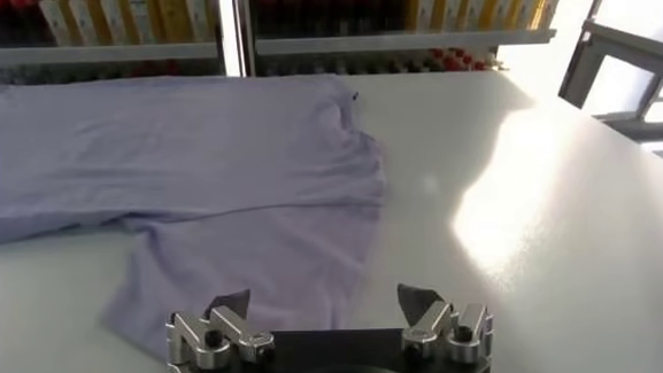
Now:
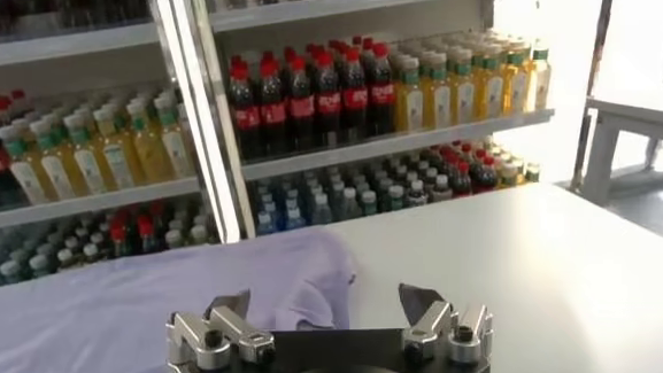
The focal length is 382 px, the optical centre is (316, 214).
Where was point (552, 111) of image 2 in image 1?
[553, 32]
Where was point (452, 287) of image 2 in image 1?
[415, 118]
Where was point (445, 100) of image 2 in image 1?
[455, 4]
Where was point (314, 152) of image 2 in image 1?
[325, 36]
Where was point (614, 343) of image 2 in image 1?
[510, 153]
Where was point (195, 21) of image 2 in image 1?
out of view
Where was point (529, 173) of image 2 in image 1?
hidden
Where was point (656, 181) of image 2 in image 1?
[643, 131]
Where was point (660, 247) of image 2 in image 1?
[572, 114]
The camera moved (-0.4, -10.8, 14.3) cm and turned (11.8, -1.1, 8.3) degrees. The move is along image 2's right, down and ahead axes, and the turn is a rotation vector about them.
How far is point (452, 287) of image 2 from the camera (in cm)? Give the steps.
Same point in image 1: (415, 118)
Lens distortion: small
Without the rotation = (415, 118) rotated by (-11.8, 1.1, -8.3) degrees = (411, 185)
Disparity in y = 185 - 287 = -102 px
Pixels from centre = 185 - 214 = -29 px
Depth = (focal length * move down - pixels from centre * move ahead) / disparity = (382 * (-10.8) - (-29) * 14.3) / (-102) = (-4125.6 - (-414.7)) / (-102) = -3710.9 / (-102) = 36.4 cm
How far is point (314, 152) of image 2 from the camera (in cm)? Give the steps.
Same point in image 1: (325, 36)
Lens distortion: small
Without the rotation = (325, 36) rotated by (-11.8, 1.1, -8.3) degrees = (313, 124)
Disparity in y = 124 - 152 = -28 px
Pixels from centre = 124 - 214 = -90 px
Depth = (focal length * move down - pixels from centre * move ahead) / disparity = (382 * (-10.8) - (-90) * 14.3) / (-28) = (-4125.6 - (-1287)) / (-28) = -2838.6 / (-28) = 101.4 cm
